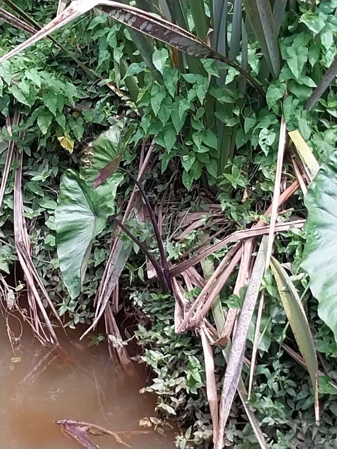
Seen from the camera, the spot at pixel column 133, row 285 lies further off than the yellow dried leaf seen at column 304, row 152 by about 0.43 meters.
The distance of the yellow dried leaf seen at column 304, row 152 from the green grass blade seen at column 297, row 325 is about 0.58 meters.
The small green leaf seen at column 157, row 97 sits 2.26 meters from the camera.
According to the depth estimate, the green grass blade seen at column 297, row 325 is 2.01 meters from the camera.
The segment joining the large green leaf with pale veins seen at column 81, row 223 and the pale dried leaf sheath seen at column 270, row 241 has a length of 0.62 meters.
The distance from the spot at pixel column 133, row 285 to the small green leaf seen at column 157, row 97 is 0.77 meters.
